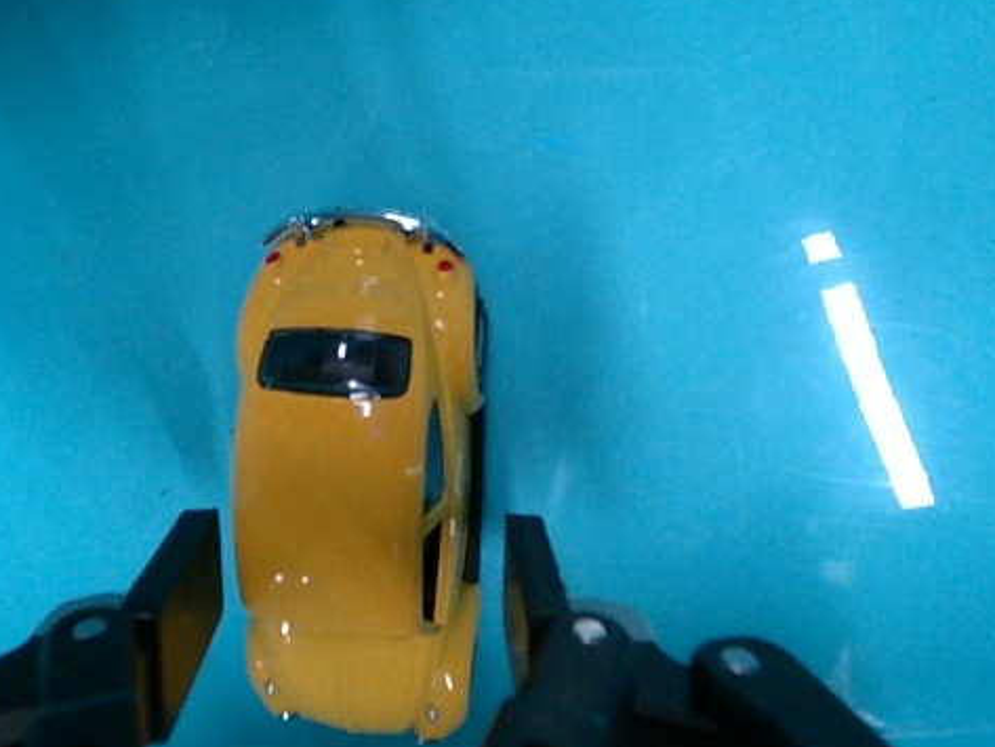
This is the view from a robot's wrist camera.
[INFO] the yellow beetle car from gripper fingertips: 5.6 cm
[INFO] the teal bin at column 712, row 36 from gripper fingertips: 12.1 cm
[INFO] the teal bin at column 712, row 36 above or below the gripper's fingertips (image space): above
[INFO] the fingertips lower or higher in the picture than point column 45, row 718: higher
